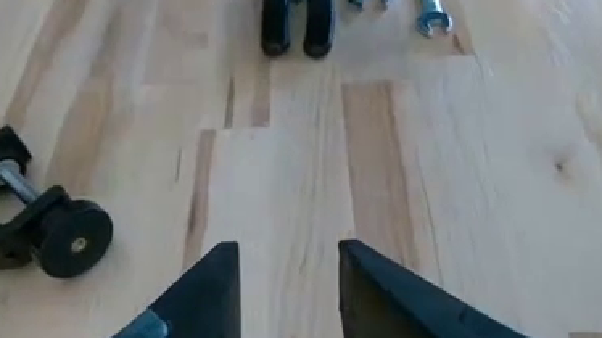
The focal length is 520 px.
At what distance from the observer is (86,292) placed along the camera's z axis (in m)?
0.25

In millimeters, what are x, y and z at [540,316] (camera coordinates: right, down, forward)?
(105, 65, 242)

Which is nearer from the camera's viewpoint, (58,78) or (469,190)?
(469,190)

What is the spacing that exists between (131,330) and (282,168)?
0.754ft

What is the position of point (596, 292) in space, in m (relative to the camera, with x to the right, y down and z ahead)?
(0.132, 0.056, 0.249)

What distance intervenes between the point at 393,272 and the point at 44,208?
20.8cm

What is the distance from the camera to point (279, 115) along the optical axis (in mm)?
318

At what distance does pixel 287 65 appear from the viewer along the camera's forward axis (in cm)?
34.4

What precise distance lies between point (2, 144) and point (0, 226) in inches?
2.51

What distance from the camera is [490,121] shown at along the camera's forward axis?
311mm

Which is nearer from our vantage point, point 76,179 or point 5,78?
point 76,179

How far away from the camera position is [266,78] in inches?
13.29

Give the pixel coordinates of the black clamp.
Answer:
(16, 201)

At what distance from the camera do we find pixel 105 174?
29.3cm

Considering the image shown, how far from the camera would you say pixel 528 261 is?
25.8 cm

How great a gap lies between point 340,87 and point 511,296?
0.506 ft

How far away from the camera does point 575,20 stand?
0.36 meters

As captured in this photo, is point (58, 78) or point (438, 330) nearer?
point (438, 330)
